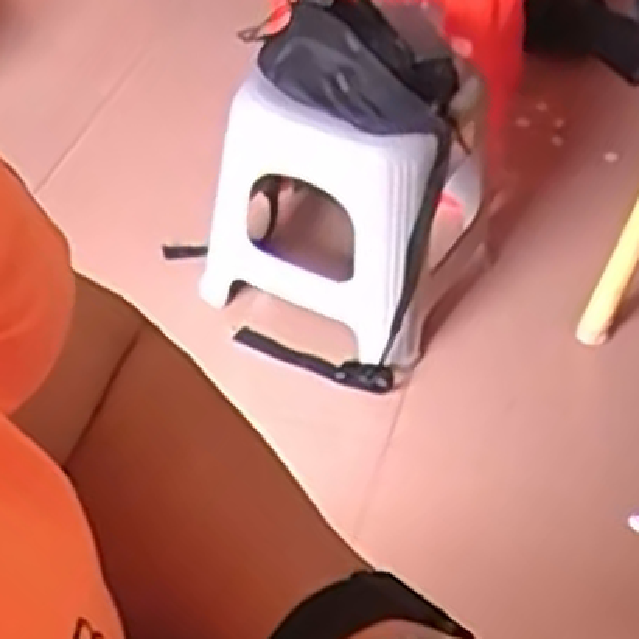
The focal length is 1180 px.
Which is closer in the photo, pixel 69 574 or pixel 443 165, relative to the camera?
pixel 69 574

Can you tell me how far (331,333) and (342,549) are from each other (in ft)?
3.80

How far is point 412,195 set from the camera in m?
1.35

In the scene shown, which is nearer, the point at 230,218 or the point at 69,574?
the point at 69,574

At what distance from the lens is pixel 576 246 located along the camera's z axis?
1796 mm

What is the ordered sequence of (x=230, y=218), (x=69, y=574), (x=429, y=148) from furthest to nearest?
(x=230, y=218), (x=429, y=148), (x=69, y=574)

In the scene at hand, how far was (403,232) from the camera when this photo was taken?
4.518ft

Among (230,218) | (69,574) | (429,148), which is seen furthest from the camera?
(230,218)

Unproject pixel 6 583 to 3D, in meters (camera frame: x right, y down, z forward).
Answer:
(-0.062, 0.052, 0.230)

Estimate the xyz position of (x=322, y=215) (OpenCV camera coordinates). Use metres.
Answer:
(0.004, -0.146, 1.672)

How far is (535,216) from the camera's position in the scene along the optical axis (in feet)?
6.05

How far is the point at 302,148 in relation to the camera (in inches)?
53.57

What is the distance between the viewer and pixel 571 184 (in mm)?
1797

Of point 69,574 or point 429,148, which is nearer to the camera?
point 69,574

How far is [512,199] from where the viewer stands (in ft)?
6.12

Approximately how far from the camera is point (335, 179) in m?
1.35

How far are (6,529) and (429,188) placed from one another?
1156 millimetres

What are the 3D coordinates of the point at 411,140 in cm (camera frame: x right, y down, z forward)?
(10.0, -19.4, 129.5)

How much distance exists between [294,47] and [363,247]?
9.42 inches

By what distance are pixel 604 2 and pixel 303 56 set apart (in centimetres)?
88.1

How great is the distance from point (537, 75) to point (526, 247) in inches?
12.57

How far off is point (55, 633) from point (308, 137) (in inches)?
45.47

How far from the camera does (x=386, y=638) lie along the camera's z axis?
0.26 meters
